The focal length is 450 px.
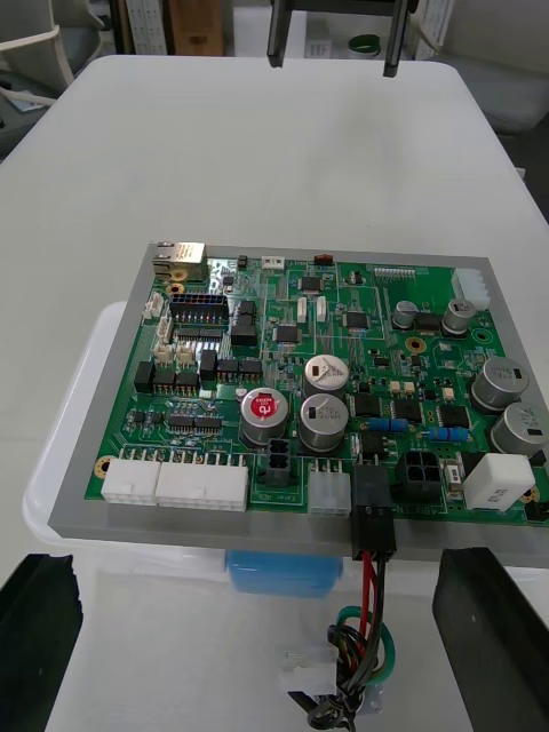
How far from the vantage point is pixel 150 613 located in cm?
27.7

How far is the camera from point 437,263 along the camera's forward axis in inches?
9.65

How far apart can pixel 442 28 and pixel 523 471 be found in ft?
6.482

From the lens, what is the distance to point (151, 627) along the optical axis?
10.72 inches

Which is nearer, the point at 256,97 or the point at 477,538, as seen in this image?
the point at 477,538

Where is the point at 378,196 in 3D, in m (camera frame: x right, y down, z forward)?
(0.137, -0.215, 0.571)

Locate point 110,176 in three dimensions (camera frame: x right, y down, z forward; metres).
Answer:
(-0.216, -0.253, 0.601)

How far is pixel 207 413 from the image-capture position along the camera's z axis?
18.5 centimetres

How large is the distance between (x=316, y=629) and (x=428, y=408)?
17.1 cm

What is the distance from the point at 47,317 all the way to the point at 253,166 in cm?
34.9

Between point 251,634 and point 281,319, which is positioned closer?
point 281,319

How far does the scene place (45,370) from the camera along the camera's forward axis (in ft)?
1.319

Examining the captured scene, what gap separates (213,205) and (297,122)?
261 mm

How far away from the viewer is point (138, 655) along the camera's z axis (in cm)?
26.2

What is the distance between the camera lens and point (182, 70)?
84.9cm

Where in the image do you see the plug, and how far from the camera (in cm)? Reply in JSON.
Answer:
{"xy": [372, 517], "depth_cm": 14.6}

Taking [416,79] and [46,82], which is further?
[46,82]

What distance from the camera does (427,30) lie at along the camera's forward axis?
1613 mm
